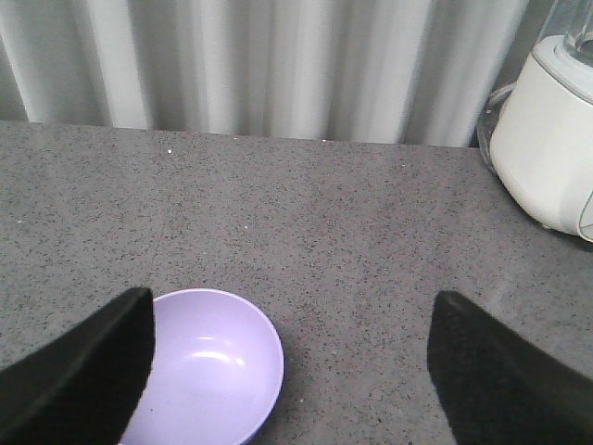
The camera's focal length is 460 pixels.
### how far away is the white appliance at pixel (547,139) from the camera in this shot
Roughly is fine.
50 cm

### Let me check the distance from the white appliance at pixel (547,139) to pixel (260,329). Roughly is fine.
37 cm

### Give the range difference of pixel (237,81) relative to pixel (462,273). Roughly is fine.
14 cm

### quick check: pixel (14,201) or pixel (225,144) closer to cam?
Pixel (14,201)

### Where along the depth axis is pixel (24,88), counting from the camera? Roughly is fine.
64 cm

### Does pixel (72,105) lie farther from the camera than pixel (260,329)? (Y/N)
Y

